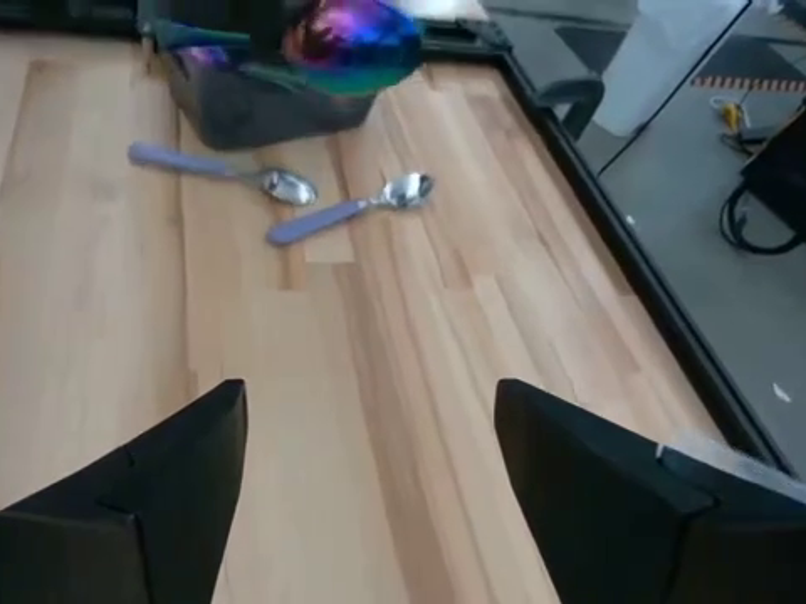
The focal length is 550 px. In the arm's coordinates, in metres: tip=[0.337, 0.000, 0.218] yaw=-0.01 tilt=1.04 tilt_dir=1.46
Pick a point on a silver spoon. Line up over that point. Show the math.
Silver spoon: pixel (405, 192)
Spot straight below the gripper: below the image
Gap right in the image: about 0.096 m
Gap up in the image: about 0.341 m
Image right, in the arm's axes = (cos(yaw), sin(yaw)) = (cos(-0.01), sin(-0.01)) = (1.000, -0.010)
Image up, in the arm's axes = (-sin(yaw), cos(yaw)) = (0.010, 1.000)
Move = gap right * image right + gap up * image up = 0.096 * (1.000, -0.010) + 0.341 * (0.010, 1.000) = (0.099, 0.340) m
Goal = tip + move = (0.337, 0.000) + (0.099, 0.340) = (0.436, 0.340) m
Length of the move = sqrt(0.099^2 + 0.340^2) = 0.354 m
Lined up before moving (within 0.02 m)? 0.354 >= 0.02, so no
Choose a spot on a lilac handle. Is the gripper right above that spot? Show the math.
Lilac handle: pixel (301, 227)
Spot straight below the gripper: below the image
Gap right in the image: about 0.002 m
Gap up in the image: about 0.280 m
Image right, in the arm's axes = (cos(yaw), sin(yaw)) = (cos(-0.01), sin(-0.01)) = (1.000, -0.010)
Image up, in the arm's axes = (-sin(yaw), cos(yaw)) = (0.010, 1.000)
Move = gap right * image right + gap up * image up = 0.002 * (1.000, -0.010) + 0.280 * (0.010, 1.000) = (0.005, 0.280) m
Goal = tip + move = (0.337, 0.000) + (0.005, 0.280) = (0.342, 0.280) m
Length of the move = sqrt(0.005^2 + 0.280^2) = 0.280 m
Lined up (within 0.02 m)? 0.280 >= 0.02, so no
